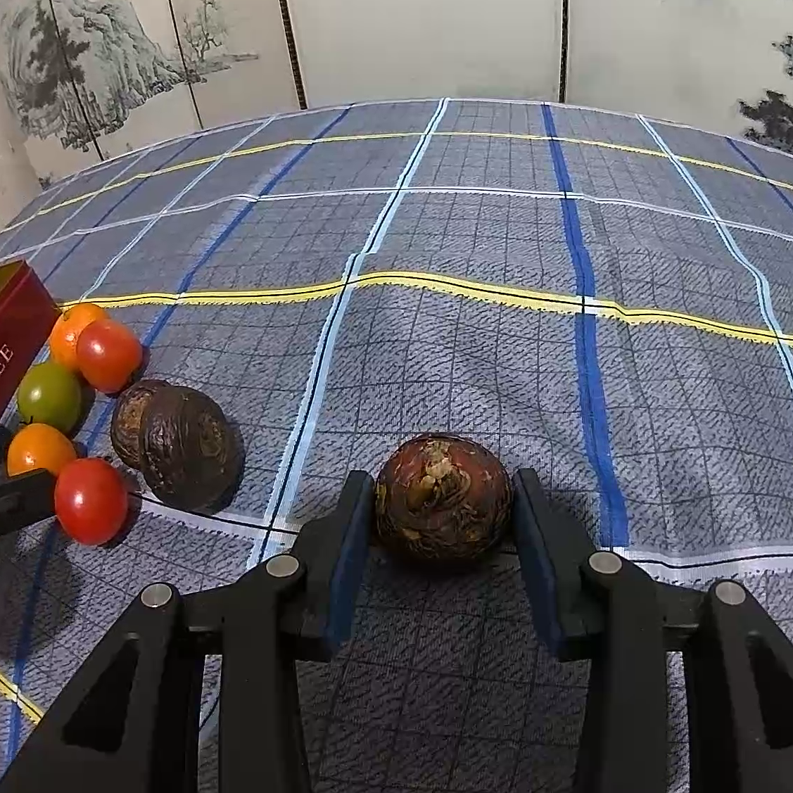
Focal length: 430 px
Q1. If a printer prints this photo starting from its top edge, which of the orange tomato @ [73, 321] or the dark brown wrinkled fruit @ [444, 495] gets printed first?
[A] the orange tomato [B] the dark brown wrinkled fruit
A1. A

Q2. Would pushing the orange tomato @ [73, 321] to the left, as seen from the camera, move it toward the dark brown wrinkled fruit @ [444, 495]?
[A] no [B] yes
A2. A

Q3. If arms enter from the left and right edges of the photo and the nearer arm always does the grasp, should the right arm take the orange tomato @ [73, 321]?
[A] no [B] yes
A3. A

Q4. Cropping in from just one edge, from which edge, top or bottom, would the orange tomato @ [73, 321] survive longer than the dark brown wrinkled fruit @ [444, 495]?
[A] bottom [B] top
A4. A

